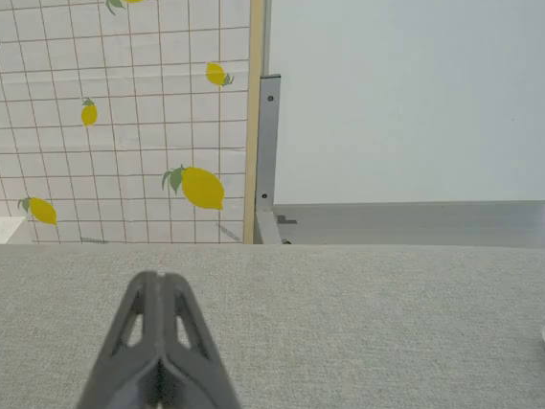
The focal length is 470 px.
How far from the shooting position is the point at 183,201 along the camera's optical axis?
3.023ft

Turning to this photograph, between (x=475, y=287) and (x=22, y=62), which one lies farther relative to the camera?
(x=22, y=62)

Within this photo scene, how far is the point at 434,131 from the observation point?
1106mm

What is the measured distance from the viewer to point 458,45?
3.401 ft

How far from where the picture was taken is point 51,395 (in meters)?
0.240

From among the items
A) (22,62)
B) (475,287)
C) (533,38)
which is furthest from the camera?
(533,38)

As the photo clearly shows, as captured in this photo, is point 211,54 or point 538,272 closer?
point 538,272

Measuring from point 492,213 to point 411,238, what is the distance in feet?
0.571

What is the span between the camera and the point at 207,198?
92.1 cm

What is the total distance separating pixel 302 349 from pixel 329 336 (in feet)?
0.073

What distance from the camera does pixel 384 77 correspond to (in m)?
1.046

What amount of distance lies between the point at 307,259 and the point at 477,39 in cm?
79.8

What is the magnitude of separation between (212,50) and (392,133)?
1.511 feet

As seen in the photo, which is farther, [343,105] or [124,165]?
[343,105]

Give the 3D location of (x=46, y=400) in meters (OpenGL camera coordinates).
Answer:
(-0.123, -0.111, -0.236)

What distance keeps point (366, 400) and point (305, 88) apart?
0.843 metres

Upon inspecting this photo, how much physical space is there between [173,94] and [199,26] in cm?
11.8

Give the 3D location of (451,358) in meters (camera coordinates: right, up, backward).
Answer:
(0.102, -0.091, -0.304)

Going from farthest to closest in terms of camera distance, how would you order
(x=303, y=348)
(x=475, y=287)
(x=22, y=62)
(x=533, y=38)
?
(x=533, y=38), (x=22, y=62), (x=475, y=287), (x=303, y=348)

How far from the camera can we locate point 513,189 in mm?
1183

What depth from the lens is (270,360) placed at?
0.941 feet

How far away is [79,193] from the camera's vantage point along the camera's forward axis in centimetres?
89.5

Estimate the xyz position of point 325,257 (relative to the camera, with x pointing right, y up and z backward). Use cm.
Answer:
(4.2, -4.4, -41.4)
